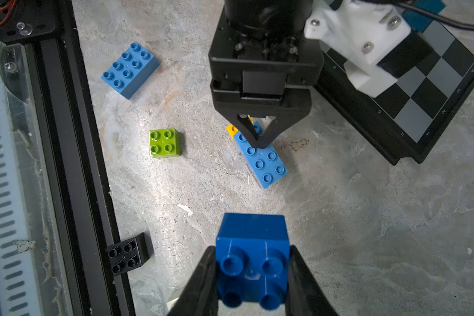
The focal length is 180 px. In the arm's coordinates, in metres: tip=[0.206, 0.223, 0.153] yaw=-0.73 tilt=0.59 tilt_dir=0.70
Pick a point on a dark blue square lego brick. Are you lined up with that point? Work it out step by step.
Dark blue square lego brick: at (253, 244)
Spot straight below the gripper: (249, 255)
Gap right in the image ~ 0.000 m
Gap up in the image ~ 0.012 m
Image right, in the arm's axes = (cos(yaw), sin(yaw)) = (cos(-0.73), sin(-0.73)) = (0.745, -0.667)
Image up, in the arm's axes = (-sin(yaw), cos(yaw)) = (0.667, 0.745)
Move = gap right * image right + gap up * image up = 0.000 * (0.745, -0.667) + 0.012 * (0.667, 0.745) = (0.008, 0.009) m
Goal = tip + move = (0.206, 0.223) + (0.008, 0.009) = (0.214, 0.232) m
Distance to move = sqrt(0.008**2 + 0.009**2) = 0.012 m
Lined up (within 0.02 m)? 0.012 < 0.02, so yes
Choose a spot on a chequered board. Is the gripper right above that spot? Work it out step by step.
Chequered board: at (424, 101)
Spot straight below the gripper: (249, 255)
Gap right in the image ~ 0.244 m
Gap up in the image ~ 0.131 m
Image right, in the arm's axes = (cos(yaw), sin(yaw)) = (cos(-0.73), sin(-0.73)) = (0.745, -0.667)
Image up, in the arm's axes = (-sin(yaw), cos(yaw)) = (0.667, 0.745)
Move = gap right * image right + gap up * image up = 0.244 * (0.745, -0.667) + 0.131 * (0.667, 0.745) = (0.269, -0.065) m
Goal = tip + move = (0.206, 0.223) + (0.269, -0.065) = (0.475, 0.158) m
Distance to move = sqrt(0.269**2 + (-0.065)**2) = 0.277 m
Lined up (within 0.02 m)? 0.277 >= 0.02, so no
